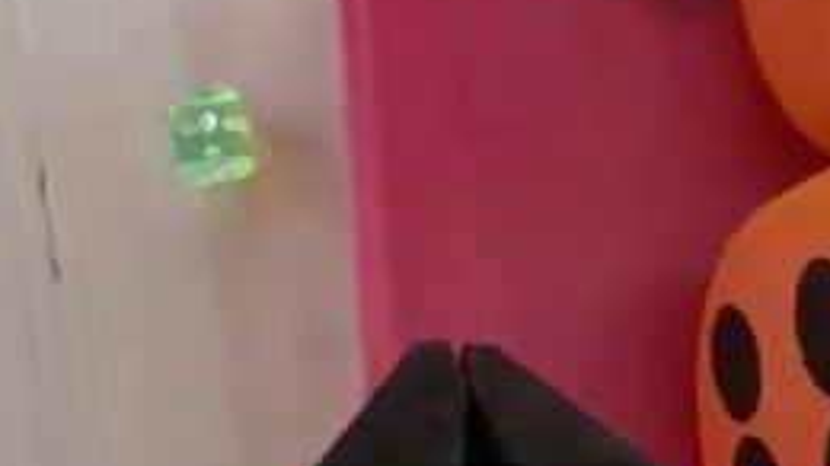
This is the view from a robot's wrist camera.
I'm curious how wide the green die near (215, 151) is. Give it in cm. About 1.4 cm
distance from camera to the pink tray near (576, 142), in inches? About 7.4 in
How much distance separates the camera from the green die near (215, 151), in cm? About 17.8 cm
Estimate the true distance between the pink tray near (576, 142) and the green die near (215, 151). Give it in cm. About 6.5 cm
